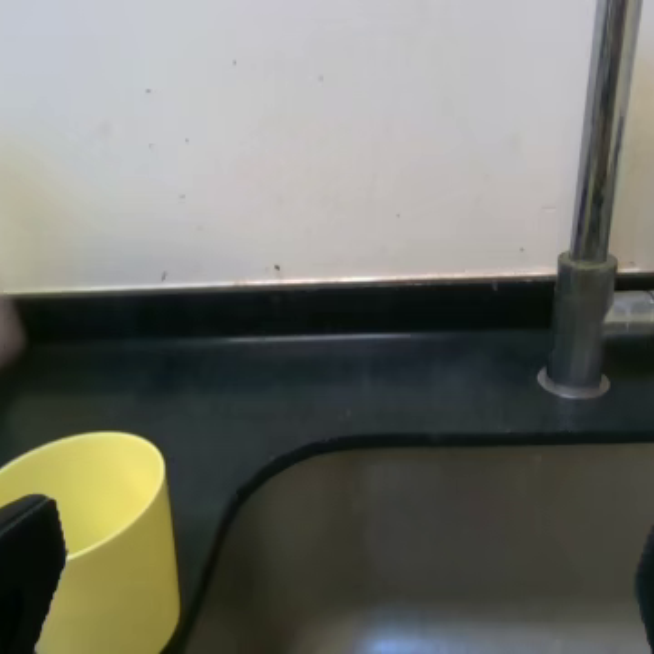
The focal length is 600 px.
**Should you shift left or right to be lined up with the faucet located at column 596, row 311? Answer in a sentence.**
With the gripper as reference, the faucet located at column 596, row 311 sits to the right.

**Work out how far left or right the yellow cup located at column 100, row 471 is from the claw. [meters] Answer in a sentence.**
To line the gripper up with the yellow cup located at column 100, row 471, it needs to move 0.113 m to the left.

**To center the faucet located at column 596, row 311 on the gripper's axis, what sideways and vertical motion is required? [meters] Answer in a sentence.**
The in-plane displacement from the gripper axis to the faucet located at column 596, row 311 amounts to 0.155 m to the right and 0.098 m down.

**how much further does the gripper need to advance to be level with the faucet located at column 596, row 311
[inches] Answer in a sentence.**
Depth-wise, along the approach, the faucet located at column 596, row 311 lies in front of the fingers by 10.9 in.

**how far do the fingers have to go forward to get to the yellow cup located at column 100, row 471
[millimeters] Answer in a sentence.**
Along where the gripper points, the separation between its tips and the yellow cup located at column 100, row 471 is 127 mm.

